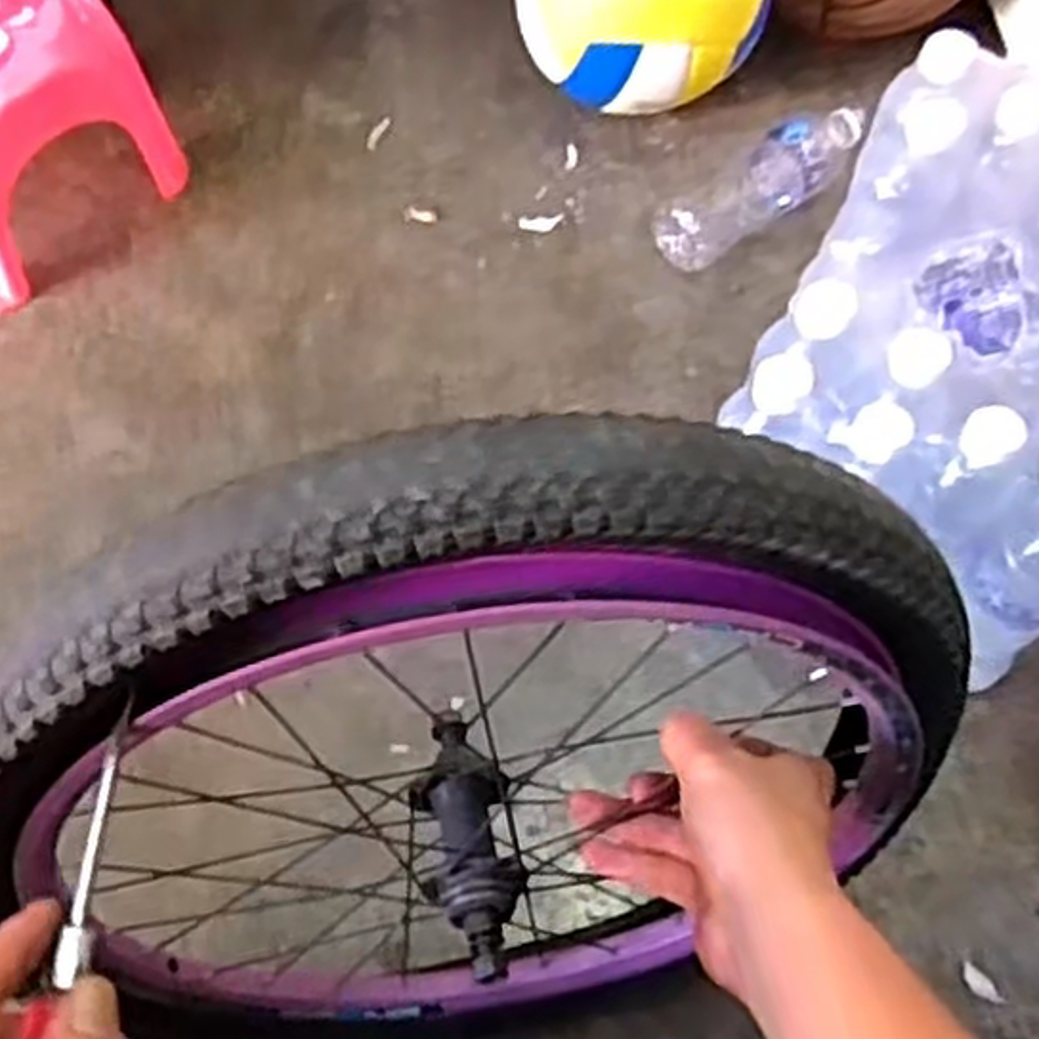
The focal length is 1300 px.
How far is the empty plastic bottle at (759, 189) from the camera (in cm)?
108.8
